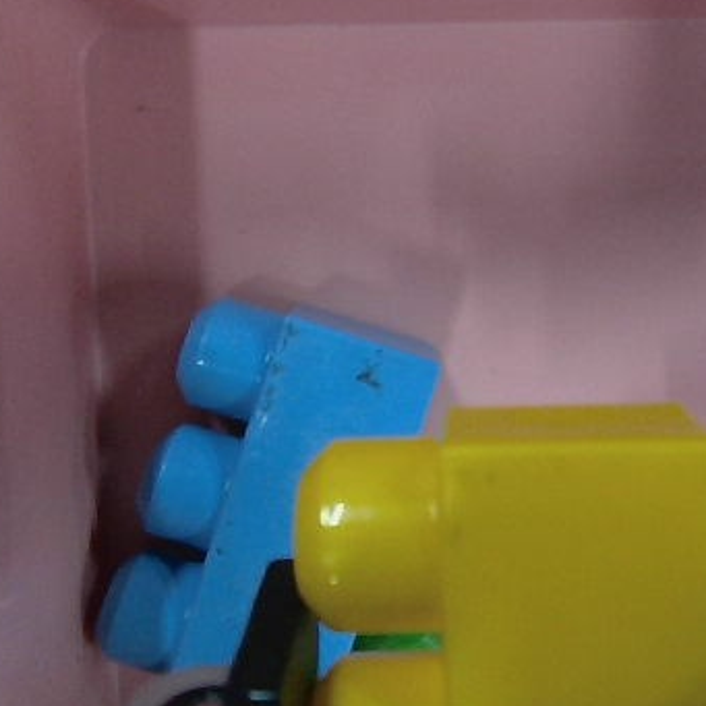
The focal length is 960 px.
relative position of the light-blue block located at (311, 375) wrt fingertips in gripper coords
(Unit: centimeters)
4.0 cm left, 2.6 cm up, 5.2 cm forward

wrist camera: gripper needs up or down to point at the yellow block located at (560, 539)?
up

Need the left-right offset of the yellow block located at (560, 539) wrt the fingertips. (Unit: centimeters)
0.5 cm right

